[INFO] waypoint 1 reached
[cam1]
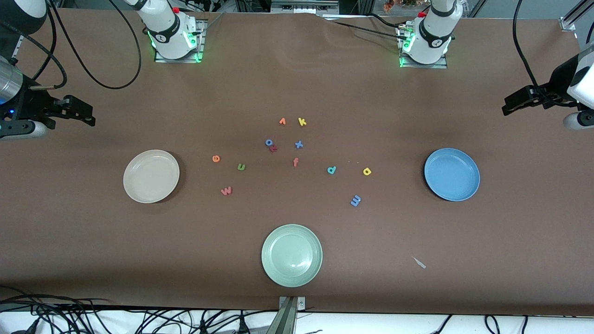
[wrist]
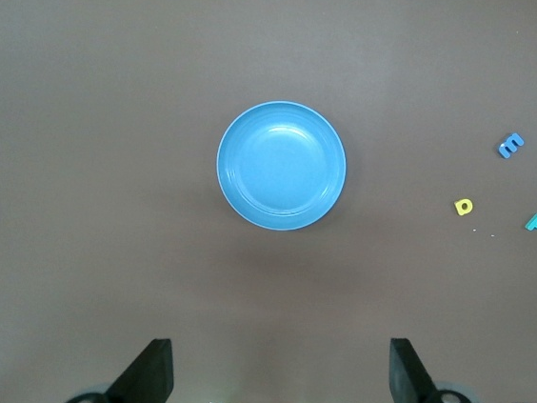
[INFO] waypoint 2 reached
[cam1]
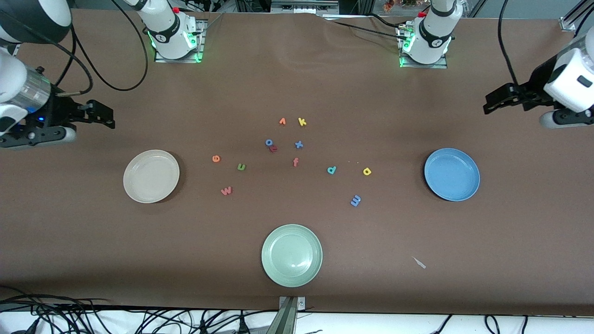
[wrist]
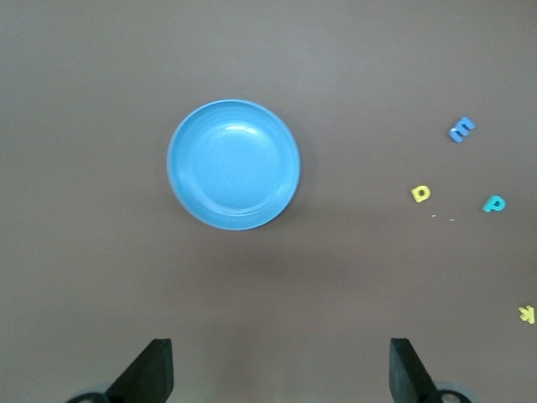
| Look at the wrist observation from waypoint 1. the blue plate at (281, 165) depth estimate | 0.579 metres. |
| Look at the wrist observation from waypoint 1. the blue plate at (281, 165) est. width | 0.197 metres. |
